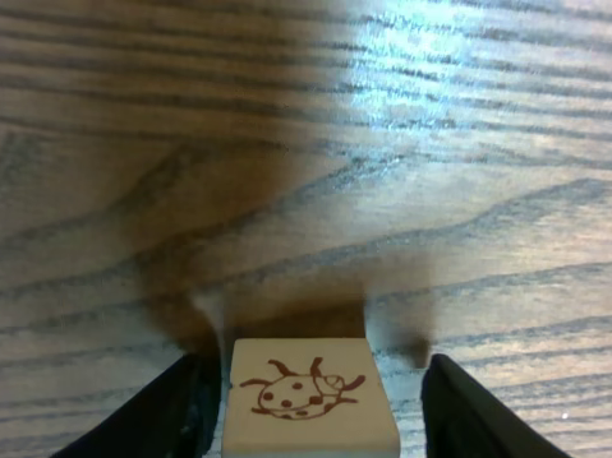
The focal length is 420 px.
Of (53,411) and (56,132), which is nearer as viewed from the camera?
(56,132)

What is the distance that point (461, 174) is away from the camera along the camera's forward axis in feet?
0.276

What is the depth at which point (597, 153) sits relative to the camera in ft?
0.277

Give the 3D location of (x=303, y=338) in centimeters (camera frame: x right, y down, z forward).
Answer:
(-0.1, 2.5, 9.6)

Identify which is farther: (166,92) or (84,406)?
(84,406)

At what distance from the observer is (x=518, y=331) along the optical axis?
0.326 feet

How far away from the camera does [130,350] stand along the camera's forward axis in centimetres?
9.4

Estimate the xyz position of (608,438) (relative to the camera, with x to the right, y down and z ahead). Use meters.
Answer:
(0.085, 0.059, 0.114)

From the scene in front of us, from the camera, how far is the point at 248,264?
0.290 feet

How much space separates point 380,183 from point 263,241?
2.7 cm

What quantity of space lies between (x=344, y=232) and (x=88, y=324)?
0.060 metres

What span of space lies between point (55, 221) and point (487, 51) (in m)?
0.089

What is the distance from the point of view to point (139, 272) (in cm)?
8.8

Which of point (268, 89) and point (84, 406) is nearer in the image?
point (268, 89)

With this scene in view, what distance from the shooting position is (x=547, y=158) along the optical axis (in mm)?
84

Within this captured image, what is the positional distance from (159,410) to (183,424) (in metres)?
0.011

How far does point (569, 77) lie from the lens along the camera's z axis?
0.079 meters

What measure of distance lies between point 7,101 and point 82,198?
0.069 ft

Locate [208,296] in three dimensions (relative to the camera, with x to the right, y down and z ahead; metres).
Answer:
(-0.021, 0.015, 0.091)

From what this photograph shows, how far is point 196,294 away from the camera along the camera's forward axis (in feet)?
0.296

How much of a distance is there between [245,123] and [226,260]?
0.029m
